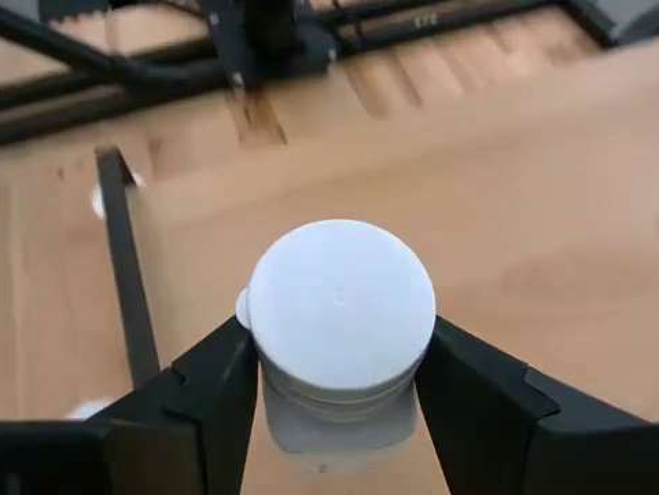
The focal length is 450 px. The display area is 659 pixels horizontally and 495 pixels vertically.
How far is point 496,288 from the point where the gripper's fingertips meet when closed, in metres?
0.146

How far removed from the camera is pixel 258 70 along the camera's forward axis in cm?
47.6

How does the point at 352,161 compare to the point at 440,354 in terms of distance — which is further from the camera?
the point at 352,161

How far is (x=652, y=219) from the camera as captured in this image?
25.7cm

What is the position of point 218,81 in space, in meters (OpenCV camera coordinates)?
(-0.122, -0.181, 0.482)

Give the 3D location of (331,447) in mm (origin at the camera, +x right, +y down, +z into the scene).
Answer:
(0, 44, 97)

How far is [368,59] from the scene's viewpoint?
20.40 inches

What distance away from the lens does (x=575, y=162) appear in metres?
0.273

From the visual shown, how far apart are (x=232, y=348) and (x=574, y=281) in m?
0.209

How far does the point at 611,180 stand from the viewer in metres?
0.268

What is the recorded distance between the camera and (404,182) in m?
0.261

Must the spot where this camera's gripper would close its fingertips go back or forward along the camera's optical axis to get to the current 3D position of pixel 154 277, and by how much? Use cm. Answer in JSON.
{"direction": "forward", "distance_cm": 11.2}

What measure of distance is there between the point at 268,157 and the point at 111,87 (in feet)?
1.006

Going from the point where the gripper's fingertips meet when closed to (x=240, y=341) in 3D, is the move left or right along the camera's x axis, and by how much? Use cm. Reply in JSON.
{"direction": "left", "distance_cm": 1.9}

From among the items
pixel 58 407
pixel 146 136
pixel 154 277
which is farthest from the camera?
pixel 146 136

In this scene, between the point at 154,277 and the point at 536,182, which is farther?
the point at 536,182

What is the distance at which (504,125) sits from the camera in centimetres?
28.6

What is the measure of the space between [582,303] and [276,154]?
181 mm

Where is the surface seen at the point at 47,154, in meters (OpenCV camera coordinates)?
(-0.290, -0.095, 0.436)

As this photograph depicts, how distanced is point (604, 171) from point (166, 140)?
1.247 ft

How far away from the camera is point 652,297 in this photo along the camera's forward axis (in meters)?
0.233

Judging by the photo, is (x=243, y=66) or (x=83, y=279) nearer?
(x=83, y=279)

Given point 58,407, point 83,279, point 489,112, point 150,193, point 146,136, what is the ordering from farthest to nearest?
point 146,136 → point 83,279 → point 58,407 → point 489,112 → point 150,193

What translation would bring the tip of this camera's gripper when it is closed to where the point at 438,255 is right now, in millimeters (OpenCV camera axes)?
(54, -15, 129)

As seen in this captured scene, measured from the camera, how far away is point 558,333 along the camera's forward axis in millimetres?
221

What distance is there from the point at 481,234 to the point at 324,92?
306 mm

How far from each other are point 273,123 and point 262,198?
24.2cm
